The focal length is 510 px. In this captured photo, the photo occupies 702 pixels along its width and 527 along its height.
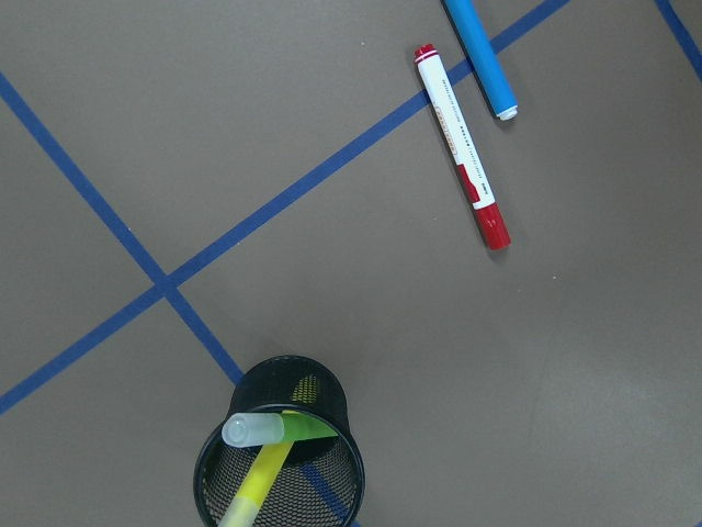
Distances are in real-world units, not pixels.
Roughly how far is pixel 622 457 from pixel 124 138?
0.424m

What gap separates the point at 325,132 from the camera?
341 mm

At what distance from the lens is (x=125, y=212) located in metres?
0.337

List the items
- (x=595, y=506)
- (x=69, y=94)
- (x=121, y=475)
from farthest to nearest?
(x=595, y=506)
(x=121, y=475)
(x=69, y=94)

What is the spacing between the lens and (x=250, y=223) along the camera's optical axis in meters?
0.344

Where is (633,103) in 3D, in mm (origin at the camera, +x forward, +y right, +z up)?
(354, 198, 111)

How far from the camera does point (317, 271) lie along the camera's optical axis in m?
0.351

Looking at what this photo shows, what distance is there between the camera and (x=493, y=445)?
1.225ft

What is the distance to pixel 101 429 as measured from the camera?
13.83 inches

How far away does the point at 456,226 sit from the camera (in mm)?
355

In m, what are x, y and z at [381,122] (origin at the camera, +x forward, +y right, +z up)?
(0.344, 0.020, 0.095)

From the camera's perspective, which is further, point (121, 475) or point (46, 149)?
point (121, 475)

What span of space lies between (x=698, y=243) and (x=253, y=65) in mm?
339

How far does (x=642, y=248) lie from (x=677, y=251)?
2.7 centimetres

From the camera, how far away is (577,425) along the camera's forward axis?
0.376 m

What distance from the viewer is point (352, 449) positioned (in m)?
0.269

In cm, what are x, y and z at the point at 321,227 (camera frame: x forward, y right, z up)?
(34.8, -2.0, 2.3)

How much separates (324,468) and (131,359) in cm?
15.3

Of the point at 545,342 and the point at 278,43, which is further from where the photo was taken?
the point at 545,342

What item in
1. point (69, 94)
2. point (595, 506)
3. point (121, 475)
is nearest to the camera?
point (69, 94)

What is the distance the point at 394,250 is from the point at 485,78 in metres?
0.130

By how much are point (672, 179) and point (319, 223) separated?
0.254 metres

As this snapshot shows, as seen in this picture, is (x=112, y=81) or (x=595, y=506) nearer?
(x=112, y=81)
